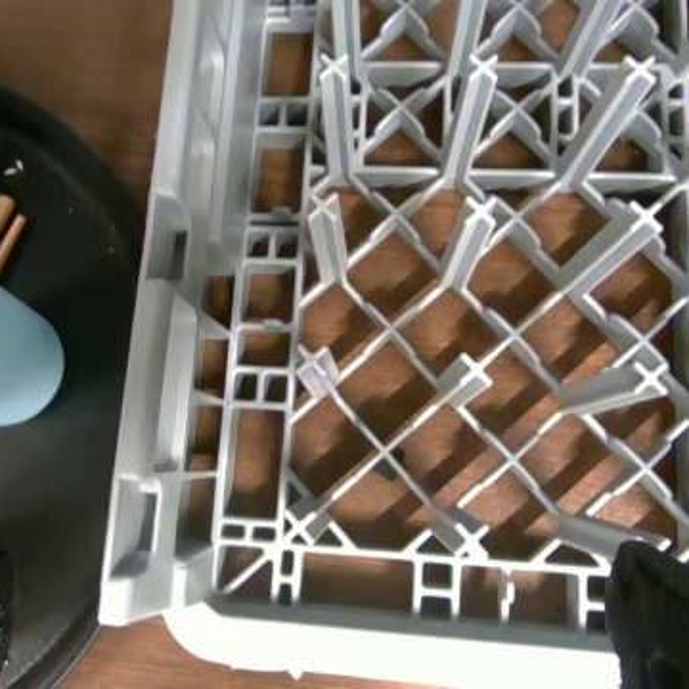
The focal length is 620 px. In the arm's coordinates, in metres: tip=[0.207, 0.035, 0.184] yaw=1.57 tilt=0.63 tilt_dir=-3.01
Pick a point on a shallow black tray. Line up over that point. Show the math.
Shallow black tray: pixel (10, 485)
Spot straight below the gripper: (348, 503)
Error right in the picture ≈ -0.165 m
Error up in the picture ≈ 0.006 m
Picture right, in the arm's axes = (cos(yaw), sin(yaw)) = (cos(1.57), sin(1.57)) = (0.001, 1.000)
Picture up, in the arm's axes = (-sin(yaw), cos(yaw)) = (-1.000, 0.001)
Move = error right × picture right + error up × picture up = -0.165 × (0.001, 1.000) + 0.006 × (-1.000, 0.001) = (-0.006, -0.165) m
Goal = tip + move = (0.207, 0.035) + (-0.006, -0.165) = (0.201, -0.130) m
Distance to move = √((-0.006)² + (-0.165)²) = 0.165 m
Already lined up (within 0.02 m)? 0.165 ≥ 0.02, so no
